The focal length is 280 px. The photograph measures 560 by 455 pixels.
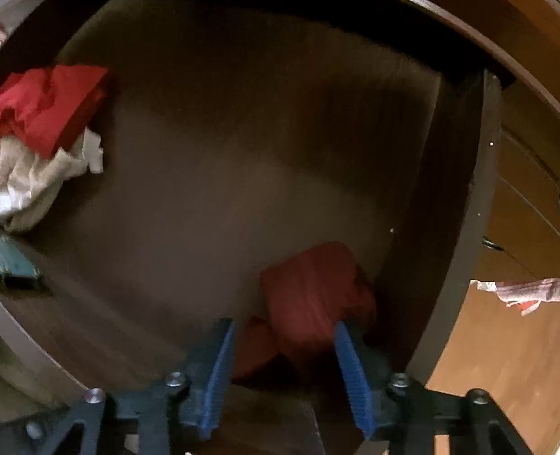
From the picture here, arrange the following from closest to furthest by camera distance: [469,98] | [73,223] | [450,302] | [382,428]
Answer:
[382,428]
[450,302]
[469,98]
[73,223]

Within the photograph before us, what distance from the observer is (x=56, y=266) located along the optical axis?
163mm

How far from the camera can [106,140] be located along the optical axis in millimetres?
180

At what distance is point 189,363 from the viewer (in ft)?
0.263

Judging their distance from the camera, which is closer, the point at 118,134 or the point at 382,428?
the point at 382,428

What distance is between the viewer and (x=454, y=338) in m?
0.721

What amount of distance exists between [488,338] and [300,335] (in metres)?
0.988

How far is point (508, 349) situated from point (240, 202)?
113.2 cm

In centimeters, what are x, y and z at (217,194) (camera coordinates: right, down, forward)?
(-4.0, -2.2, 17.4)

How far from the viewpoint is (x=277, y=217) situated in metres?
0.171

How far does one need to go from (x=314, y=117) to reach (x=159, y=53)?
151mm

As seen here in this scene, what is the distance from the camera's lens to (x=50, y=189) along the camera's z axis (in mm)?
159

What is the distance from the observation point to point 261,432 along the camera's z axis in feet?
0.338

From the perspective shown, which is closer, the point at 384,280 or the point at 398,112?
the point at 384,280

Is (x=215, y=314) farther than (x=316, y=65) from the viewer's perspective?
No

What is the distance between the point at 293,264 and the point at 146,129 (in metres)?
0.145

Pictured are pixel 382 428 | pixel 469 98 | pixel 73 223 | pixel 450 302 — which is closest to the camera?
pixel 382 428

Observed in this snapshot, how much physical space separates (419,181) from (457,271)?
94 mm

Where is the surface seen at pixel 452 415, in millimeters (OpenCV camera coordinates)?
(51, 54, 56)

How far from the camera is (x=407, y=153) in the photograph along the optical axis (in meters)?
0.178

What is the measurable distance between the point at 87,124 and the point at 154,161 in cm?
8.5

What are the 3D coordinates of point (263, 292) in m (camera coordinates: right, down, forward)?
(-0.010, 0.038, 0.163)

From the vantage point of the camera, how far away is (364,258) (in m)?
0.166
